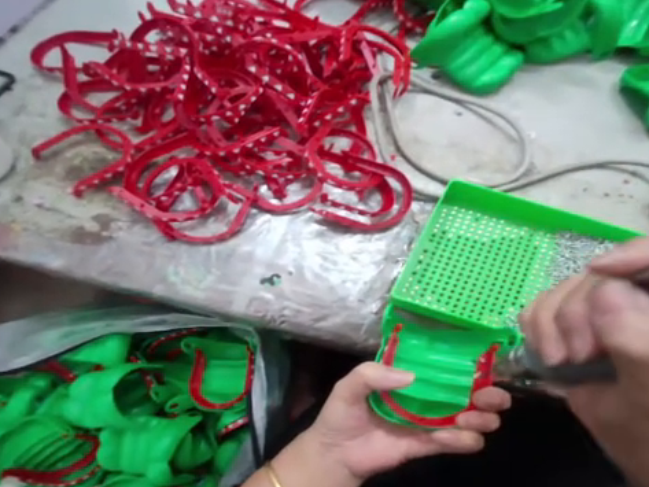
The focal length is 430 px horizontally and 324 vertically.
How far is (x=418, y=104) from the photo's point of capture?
466 mm

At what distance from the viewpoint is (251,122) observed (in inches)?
16.12

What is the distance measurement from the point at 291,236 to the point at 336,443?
0.710 feet

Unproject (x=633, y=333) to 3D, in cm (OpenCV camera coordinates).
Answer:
(9.6, 3.7, 13.1)

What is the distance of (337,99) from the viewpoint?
15.74 inches

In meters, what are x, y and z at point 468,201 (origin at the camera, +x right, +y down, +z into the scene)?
(0.121, -0.044, 0.376)

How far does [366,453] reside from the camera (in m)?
0.265

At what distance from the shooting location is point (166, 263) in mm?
356

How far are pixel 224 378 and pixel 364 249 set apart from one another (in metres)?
0.244

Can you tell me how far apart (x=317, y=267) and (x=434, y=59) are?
0.307 m

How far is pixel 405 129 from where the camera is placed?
44.9 centimetres

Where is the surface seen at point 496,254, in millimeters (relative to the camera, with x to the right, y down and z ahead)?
(147, 14, 372)

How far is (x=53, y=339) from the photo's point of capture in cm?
44.2

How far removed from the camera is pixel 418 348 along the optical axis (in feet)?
1.042

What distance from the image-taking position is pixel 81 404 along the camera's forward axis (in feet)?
1.387
